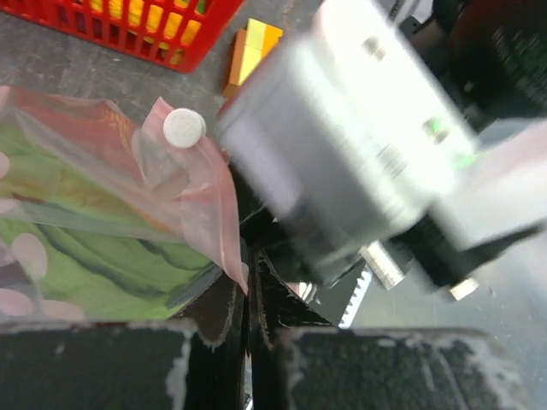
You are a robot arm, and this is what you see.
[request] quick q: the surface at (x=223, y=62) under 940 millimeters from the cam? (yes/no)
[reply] Yes.
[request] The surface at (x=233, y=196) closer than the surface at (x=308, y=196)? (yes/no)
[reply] No.
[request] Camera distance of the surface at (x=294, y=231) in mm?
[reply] 80 millimeters.
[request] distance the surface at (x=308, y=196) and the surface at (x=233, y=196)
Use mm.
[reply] 73 millimeters.
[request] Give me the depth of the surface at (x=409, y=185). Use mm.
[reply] 63 millimeters.
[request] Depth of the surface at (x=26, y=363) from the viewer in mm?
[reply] 30 millimeters.
